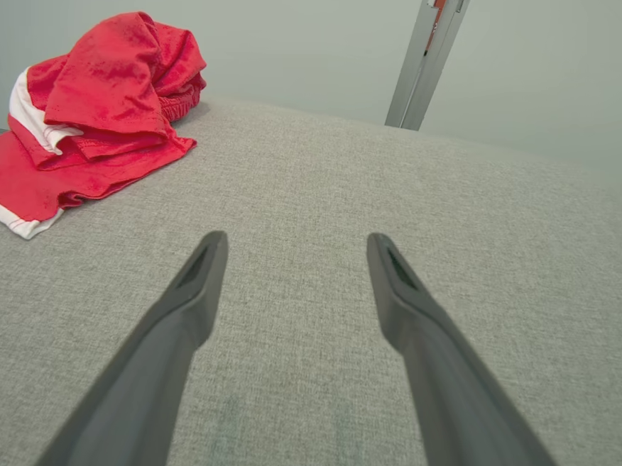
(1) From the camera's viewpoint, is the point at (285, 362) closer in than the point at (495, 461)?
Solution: No.
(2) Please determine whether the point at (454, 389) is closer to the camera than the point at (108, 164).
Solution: Yes.
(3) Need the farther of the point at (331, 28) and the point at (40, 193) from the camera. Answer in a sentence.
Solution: The point at (331, 28) is farther.
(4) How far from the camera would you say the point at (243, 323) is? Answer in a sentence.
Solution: That's 17.9 cm.
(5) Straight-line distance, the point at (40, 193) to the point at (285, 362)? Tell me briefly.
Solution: roughly 19.7 cm
